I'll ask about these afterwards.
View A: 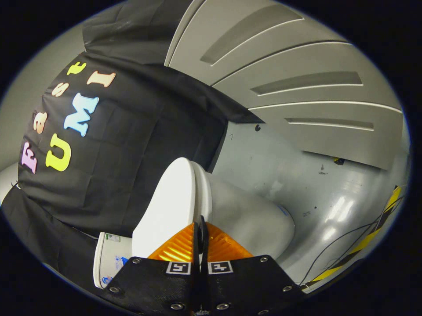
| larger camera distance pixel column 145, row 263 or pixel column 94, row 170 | pixel column 94, row 170 |
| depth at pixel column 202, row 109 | 1.162 m |
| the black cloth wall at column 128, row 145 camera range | 0.935 m |
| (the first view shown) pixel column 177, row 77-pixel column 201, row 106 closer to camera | pixel column 177, row 77 |
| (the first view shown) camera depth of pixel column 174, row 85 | 0.969 m |
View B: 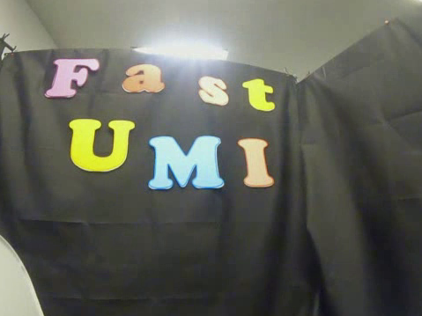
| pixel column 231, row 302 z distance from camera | 1.163 m |
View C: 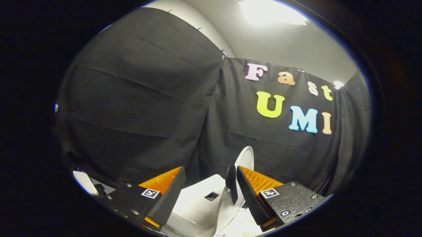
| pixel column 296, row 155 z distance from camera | 0.795 m |
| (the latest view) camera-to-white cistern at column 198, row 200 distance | 0.266 m |
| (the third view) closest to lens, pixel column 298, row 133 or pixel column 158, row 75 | pixel column 158, row 75 |
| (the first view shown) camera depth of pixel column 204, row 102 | 1.084 m |
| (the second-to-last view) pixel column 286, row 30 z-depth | 2.769 m |
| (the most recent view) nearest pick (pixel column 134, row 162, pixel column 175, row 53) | pixel column 134, row 162 |
